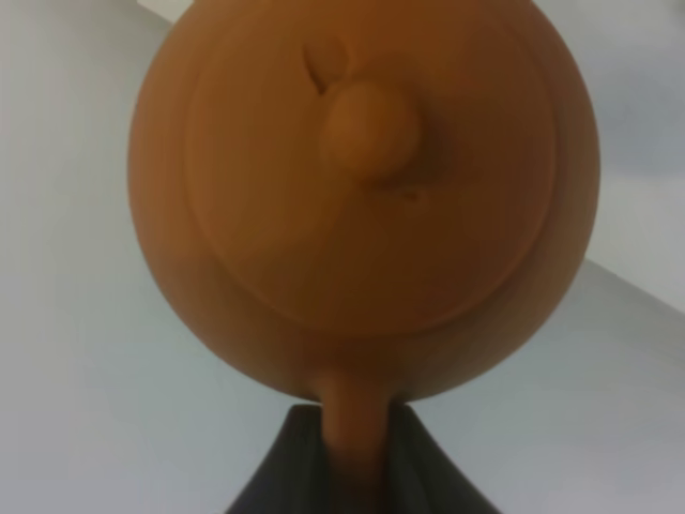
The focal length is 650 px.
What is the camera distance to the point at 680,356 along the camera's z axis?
259mm

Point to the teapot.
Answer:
[364,193]
